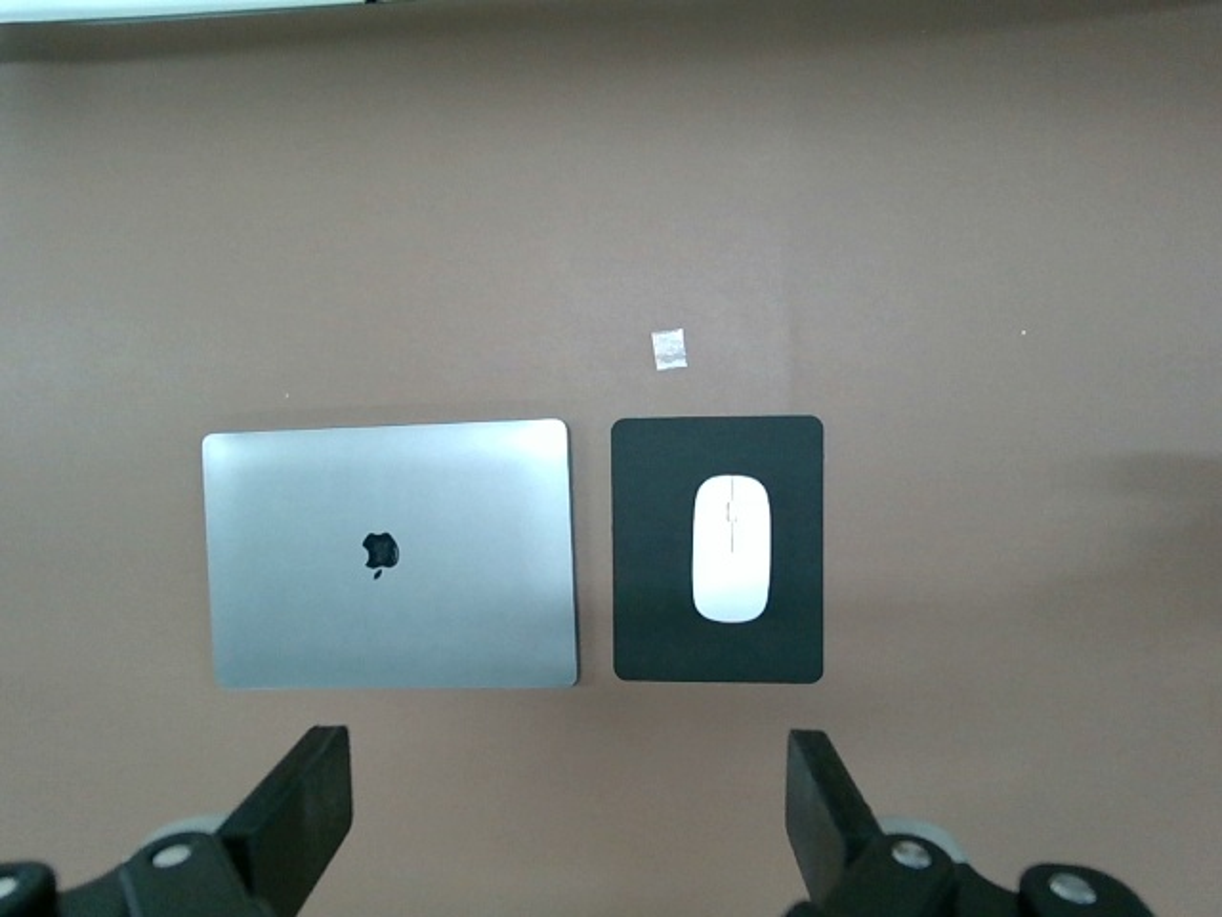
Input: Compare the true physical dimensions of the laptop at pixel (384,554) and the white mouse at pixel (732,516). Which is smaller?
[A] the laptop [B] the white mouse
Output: [B]
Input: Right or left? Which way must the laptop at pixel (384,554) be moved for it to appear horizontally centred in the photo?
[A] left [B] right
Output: [B]
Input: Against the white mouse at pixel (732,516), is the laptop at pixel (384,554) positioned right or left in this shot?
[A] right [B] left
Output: [B]
